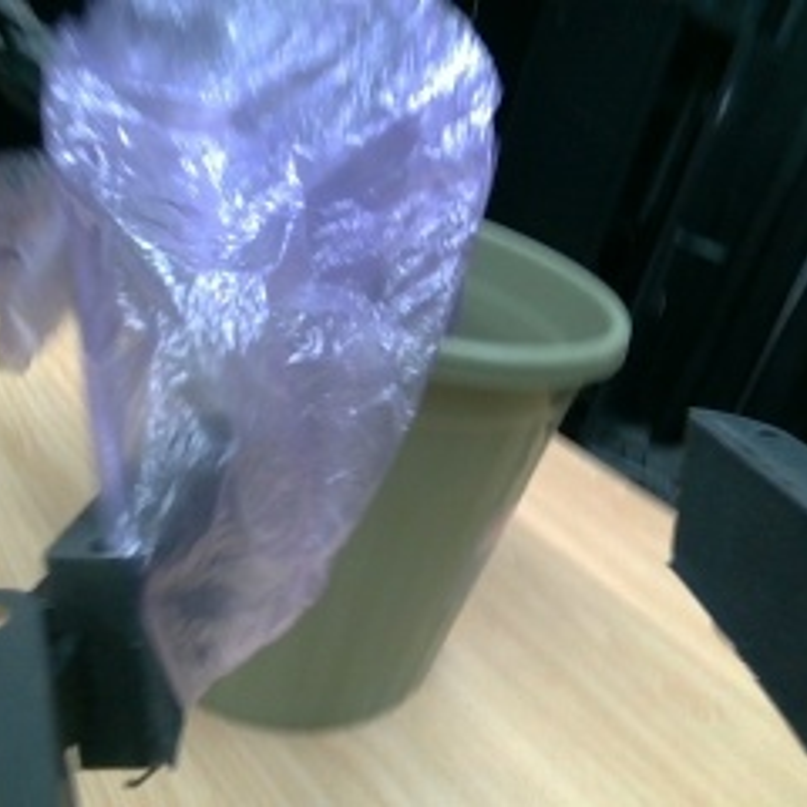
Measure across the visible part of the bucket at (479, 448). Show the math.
Actual span ≈ 24.7 cm
Opposite edges: (296, 728), (570, 262)
Span in pixels = √((570 - 296)² + (728 - 262)²) = 541 px
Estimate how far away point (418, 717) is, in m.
0.342
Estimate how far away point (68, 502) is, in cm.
41.3
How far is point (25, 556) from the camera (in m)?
0.369
